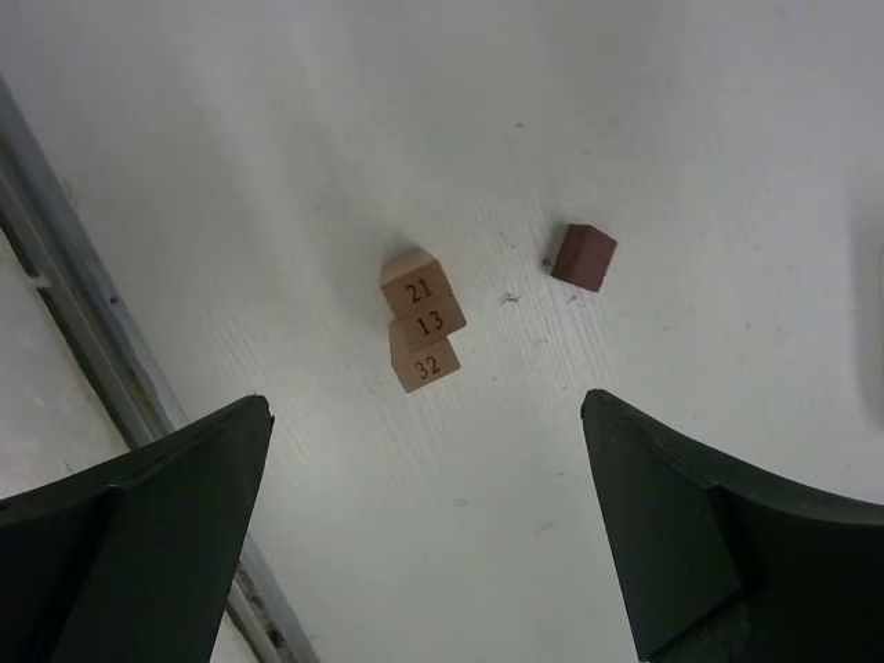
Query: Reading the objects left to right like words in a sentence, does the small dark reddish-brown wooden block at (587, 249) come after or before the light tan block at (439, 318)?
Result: after
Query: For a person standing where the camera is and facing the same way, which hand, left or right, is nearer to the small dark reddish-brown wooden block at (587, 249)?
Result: right
